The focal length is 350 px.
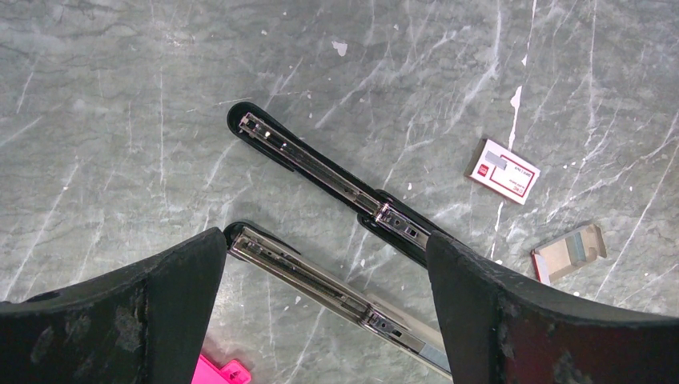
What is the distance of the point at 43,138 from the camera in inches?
9.95

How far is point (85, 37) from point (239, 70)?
0.110 metres

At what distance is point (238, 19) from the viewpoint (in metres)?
0.270

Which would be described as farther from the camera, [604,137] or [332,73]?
[604,137]

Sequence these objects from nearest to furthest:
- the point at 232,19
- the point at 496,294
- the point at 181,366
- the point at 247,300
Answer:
the point at 496,294 → the point at 181,366 → the point at 232,19 → the point at 247,300

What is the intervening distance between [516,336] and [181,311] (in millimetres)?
95

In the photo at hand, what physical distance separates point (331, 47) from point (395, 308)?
241 millimetres

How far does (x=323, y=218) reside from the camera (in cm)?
30.7

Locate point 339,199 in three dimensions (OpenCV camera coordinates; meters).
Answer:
(0.000, 0.004, 0.284)

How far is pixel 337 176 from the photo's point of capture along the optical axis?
280 mm

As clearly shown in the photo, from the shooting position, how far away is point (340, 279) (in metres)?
0.318

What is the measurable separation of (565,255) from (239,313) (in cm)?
33.9

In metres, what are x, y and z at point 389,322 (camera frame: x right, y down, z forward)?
(0.045, 0.114, 0.306)

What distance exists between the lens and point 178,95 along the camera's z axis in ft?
0.881

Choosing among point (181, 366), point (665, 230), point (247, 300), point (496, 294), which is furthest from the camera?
point (665, 230)

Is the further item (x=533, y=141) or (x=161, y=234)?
(x=533, y=141)

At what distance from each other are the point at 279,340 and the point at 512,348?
0.274 meters

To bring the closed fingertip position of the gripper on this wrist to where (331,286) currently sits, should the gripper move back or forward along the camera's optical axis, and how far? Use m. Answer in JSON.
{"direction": "forward", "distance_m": 0.143}

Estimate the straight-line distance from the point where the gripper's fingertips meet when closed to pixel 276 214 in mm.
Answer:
155

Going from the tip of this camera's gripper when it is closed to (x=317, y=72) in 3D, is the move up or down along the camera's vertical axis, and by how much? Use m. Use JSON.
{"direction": "up", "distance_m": 0.119}

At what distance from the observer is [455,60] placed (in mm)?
313

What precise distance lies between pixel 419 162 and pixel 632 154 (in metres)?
0.250

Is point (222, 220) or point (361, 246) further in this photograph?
point (361, 246)

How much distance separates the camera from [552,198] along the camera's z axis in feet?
1.170

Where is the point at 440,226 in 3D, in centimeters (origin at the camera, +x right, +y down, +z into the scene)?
(9.8, 3.1, 33.3)

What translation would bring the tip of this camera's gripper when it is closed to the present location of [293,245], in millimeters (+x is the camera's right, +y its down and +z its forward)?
(-34, 27, 155)

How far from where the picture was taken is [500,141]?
0.334m
